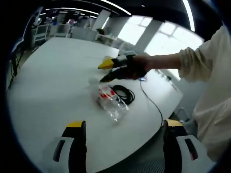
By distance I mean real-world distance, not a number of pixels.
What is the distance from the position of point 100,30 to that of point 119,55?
3496mm

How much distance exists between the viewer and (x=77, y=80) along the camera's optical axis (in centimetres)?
26.6

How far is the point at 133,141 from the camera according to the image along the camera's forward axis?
192mm

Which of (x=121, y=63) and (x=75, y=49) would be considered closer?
(x=121, y=63)

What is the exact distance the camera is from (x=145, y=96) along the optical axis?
1.423 ft

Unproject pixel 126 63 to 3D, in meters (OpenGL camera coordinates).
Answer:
(0.014, 0.090, -0.262)

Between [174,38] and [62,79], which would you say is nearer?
[62,79]

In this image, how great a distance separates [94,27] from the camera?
3.719 metres

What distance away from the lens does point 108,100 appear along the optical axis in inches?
8.44

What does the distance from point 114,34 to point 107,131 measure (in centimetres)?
528.9

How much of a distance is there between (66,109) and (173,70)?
256.0 centimetres

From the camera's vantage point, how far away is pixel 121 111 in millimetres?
226

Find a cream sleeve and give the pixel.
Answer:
[196, 59]

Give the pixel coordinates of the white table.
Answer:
[54, 79]

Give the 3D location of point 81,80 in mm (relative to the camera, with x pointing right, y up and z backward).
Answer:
(-166, 34, -278)

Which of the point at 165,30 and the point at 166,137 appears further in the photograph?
the point at 165,30

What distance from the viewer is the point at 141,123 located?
0.264m

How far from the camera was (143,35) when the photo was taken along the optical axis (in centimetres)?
258.3

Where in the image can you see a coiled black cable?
(124, 93)

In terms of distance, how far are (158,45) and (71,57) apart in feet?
9.248

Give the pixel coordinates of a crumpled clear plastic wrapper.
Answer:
[112, 104]
